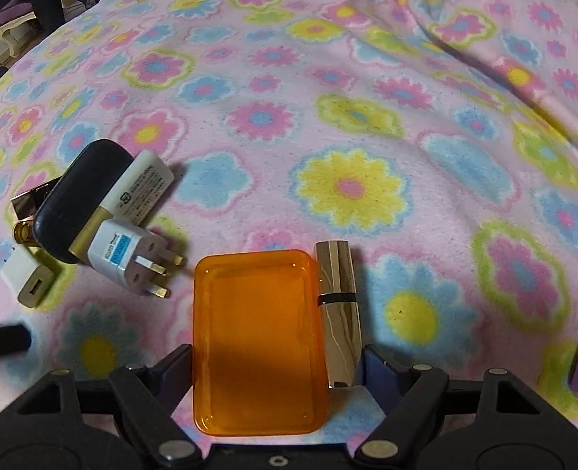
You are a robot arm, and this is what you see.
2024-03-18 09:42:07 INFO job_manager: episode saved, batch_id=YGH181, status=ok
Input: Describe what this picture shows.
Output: A black gripper is at an orange plastic box beside a shiny gold-toned item on a pink flowery fabric, with a dark oval case and white plug-like items to the left.
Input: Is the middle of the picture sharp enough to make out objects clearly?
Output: Yes, the middle of the picture is reasonably sharp and well lit.
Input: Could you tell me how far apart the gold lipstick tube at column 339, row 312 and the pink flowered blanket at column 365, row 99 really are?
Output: 0.178 meters
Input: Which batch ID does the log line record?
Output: The log line records batch ID YGH181.
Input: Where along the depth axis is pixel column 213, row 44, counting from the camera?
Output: 0.317 meters
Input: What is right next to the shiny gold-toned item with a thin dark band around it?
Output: An orange plastic box is right next to it.
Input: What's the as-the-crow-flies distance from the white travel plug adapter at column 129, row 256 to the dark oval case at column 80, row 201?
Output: 0.068 meters
